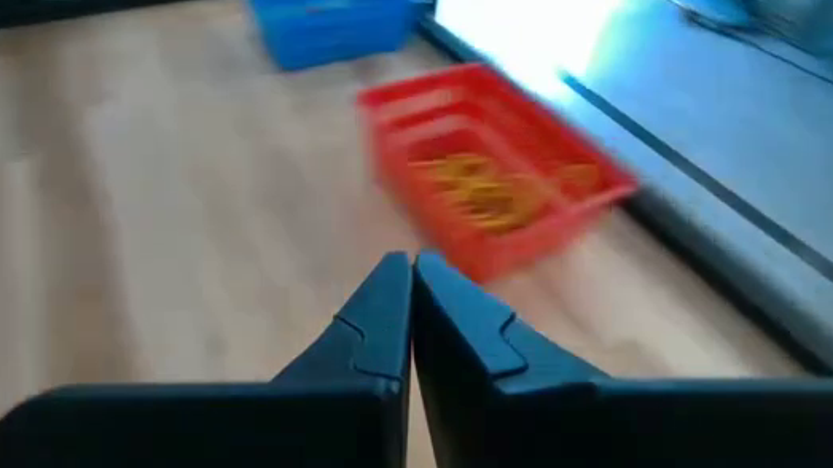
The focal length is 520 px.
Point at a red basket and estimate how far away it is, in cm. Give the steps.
Pixel: (449, 112)
Edge pixels: (411, 213), (540, 107)
Span in pixels = sqrt((540 - 411)^2 + (213 - 107)^2) = 167 px
True span ≈ 11.7 cm
Depth = focal length * true span / span in pixels = 520 * 11.7 / 167 = 36.4 cm
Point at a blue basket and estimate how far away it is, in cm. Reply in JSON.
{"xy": [351, 7], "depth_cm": 45.0}
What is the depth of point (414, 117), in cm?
38.2
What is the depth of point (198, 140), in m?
0.398
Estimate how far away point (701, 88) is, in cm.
216.3
